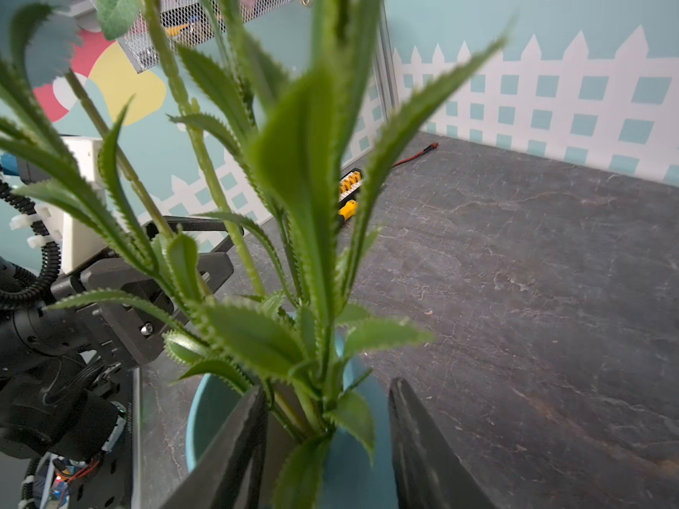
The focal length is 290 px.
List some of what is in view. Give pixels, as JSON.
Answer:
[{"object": "green stems", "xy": [309, 396]}]

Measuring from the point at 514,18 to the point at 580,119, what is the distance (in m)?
0.18

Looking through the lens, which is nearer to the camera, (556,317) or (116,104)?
(556,317)

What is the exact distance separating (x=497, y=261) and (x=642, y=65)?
290 millimetres

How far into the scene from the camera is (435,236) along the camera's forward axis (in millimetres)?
441

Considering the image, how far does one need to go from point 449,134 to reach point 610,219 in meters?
0.38

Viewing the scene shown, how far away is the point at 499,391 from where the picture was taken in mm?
284

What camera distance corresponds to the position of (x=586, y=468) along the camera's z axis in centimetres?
23.4

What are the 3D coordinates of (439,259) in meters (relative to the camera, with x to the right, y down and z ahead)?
(0.139, 0.006, 0.408)

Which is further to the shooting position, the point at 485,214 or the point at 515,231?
the point at 485,214

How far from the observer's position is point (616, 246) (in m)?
0.35

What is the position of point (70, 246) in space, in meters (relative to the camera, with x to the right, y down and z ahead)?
(-0.179, -0.005, 0.179)

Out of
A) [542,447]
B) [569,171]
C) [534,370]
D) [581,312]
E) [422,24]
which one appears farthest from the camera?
[422,24]

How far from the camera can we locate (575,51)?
16.39 inches

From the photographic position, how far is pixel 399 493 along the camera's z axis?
72 mm

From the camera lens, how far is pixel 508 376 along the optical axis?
29.0cm

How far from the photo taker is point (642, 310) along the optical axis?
0.30 metres

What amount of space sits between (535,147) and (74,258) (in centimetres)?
66.2
